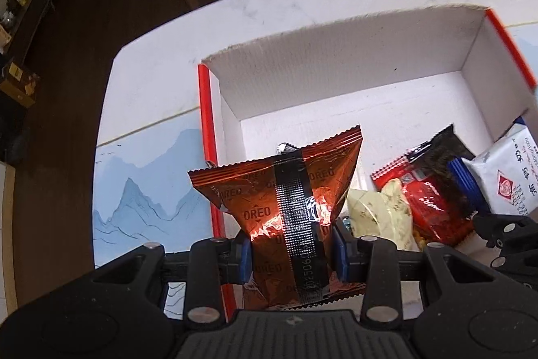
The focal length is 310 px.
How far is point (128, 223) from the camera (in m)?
0.32
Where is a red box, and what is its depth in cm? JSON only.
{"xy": [353, 73], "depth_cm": 30.4}
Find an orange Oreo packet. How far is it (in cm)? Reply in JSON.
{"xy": [287, 197], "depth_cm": 12.9}
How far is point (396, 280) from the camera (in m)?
0.07
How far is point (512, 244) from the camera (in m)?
0.12
